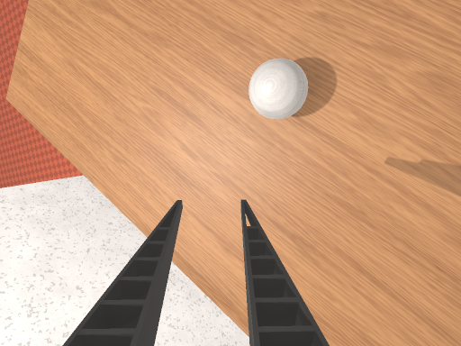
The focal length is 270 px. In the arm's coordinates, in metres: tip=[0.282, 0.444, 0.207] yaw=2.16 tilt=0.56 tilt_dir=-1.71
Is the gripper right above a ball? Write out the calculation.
Ball: pixel (278, 88)
Going straight down, the gripper lands at: (281, 168)
Error right in the picture ≈ 0.010 m
Error up in the picture ≈ 0.078 m
Picture right, in the arm's axes = (cos(yaw), sin(yaw)) = (cos(2.16), sin(2.16)) = (-0.556, 0.831)
Picture up, in the arm's axes = (-sin(yaw), cos(yaw)) = (-0.831, -0.556)
Move = error right × picture right + error up × picture up = 0.010 × (-0.556, 0.831) + 0.078 × (-0.831, -0.556) = (-0.070, -0.035) m
New position = tip + move = (0.282, 0.444) + (-0.070, -0.035) = (0.212, 0.409) m
Length of the move = √((-0.070)² + (-0.035)²) = 0.078 m
Lined up (within 0.02 m)? 0.078 ≥ 0.02, so no
